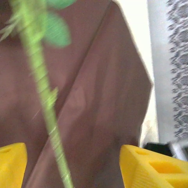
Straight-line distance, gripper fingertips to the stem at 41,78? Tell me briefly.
Distance from the fingertips to the stem at 41,78: 9.7 centimetres.
